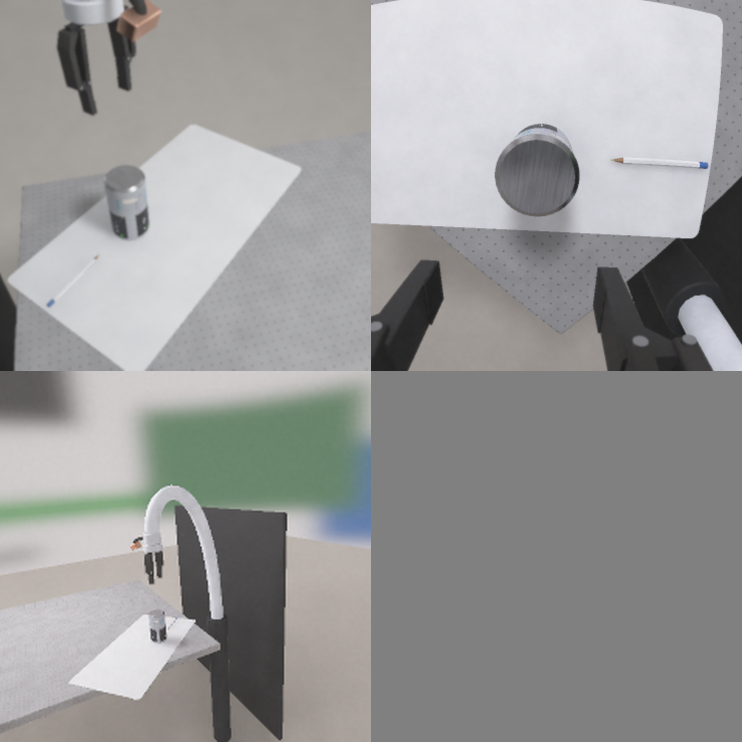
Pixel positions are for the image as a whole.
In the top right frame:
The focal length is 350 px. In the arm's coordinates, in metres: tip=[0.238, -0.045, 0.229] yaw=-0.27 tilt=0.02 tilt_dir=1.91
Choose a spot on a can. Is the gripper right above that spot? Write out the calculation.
Can: pixel (538, 171)
Where the gripper would land: (533, 193)
Gap right in the picture ~ 0.003 m
Gap up in the picture ~ 0.018 m
Picture right, in the arm's axes = (cos(yaw), sin(yaw)) = (cos(-0.27), sin(-0.27)) = (0.964, -0.267)
Picture up, in the arm's axes = (-sin(yaw), cos(yaw)) = (0.267, 0.964)
Move = gap right * picture right + gap up * picture up = 0.003 * (0.964, -0.267) + 0.018 * (0.267, 0.964) = (0.008, 0.017) m
Goal = tip + move = (0.238, -0.045) + (0.008, 0.017) = (0.246, -0.028) m
Length of the move = sqrt(0.008**2 + 0.017**2) = 0.019 m
Lined up (within 0.02 m)? 0.019 < 0.02, so yes
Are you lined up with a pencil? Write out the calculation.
Pencil: pixel (662, 162)
Where the gripper would land: (533, 193)
Gap right in the picture ~ 0.138 m
Gap up in the picture ~ 0.011 m
Picture right, in the arm's axes = (cos(yaw), sin(yaw)) = (cos(-0.27), sin(-0.27)) = (0.964, -0.267)
Picture up, in the arm's axes = (-sin(yaw), cos(yaw)) = (0.267, 0.964)
Move = gap right * picture right + gap up * picture up = 0.138 * (0.964, -0.267) + 0.011 * (0.267, 0.964) = (0.136, -0.026) m
Goal = tip + move = (0.238, -0.045) + (0.136, -0.026) = (0.374, -0.071) m
Length of the move = sqrt(0.136**2 + (-0.026)**2) = 0.138 m
Lined up (within 0.02 m)? 0.138 >= 0.02, so no
